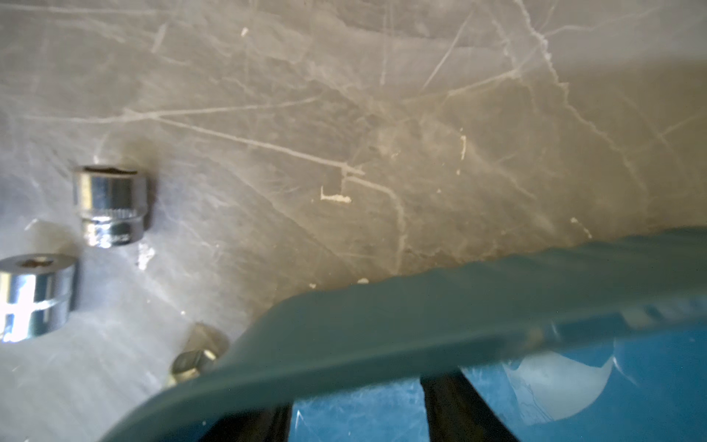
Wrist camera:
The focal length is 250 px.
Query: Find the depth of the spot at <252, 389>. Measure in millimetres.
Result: 66 mm
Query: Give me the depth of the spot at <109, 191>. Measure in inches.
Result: 3.4 in
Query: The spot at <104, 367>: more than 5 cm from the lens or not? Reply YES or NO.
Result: YES
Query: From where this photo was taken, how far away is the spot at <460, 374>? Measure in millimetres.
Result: 75 mm
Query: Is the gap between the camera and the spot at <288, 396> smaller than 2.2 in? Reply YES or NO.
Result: NO
